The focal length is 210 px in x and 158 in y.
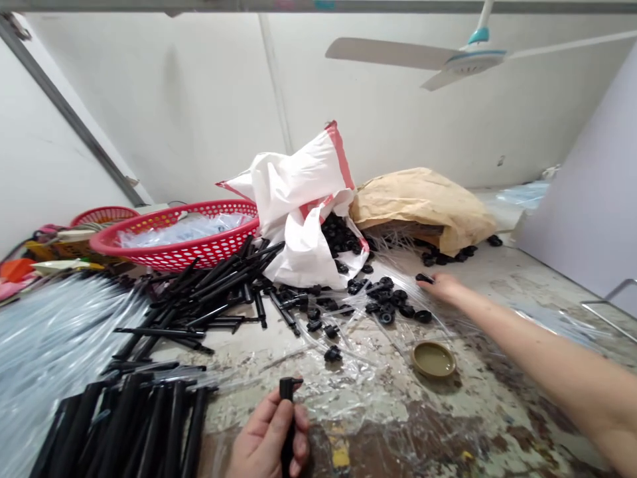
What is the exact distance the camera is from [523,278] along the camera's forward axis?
459 mm

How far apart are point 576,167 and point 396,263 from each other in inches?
18.88

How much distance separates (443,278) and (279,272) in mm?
337

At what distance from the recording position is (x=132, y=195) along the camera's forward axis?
40.40 inches

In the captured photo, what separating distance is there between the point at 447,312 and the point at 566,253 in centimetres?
39.7

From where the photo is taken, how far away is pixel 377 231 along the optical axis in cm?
63.9

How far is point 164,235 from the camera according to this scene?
0.64 m

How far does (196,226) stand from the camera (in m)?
0.71

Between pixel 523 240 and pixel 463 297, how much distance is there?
447 millimetres

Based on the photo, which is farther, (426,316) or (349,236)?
(349,236)

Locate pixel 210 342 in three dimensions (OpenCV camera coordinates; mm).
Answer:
(-191, 246, 387)

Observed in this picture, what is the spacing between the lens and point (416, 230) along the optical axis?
0.64 meters

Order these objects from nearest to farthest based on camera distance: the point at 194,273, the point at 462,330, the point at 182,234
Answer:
the point at 462,330, the point at 194,273, the point at 182,234

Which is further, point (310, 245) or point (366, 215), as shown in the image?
point (366, 215)

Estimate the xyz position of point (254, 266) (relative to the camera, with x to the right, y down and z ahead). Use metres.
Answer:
(-0.149, 0.087, 0.510)

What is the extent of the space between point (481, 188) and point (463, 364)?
4.742 ft

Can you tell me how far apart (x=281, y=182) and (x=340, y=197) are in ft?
0.67

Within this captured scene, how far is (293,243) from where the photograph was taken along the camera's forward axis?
434 mm

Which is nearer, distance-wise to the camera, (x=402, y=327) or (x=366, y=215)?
(x=402, y=327)

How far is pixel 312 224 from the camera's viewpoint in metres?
0.42

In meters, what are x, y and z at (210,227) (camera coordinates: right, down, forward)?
(-0.344, -0.050, 0.707)

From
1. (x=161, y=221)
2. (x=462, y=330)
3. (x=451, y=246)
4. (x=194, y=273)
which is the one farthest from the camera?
(x=161, y=221)

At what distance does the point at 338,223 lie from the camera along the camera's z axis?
0.63 meters
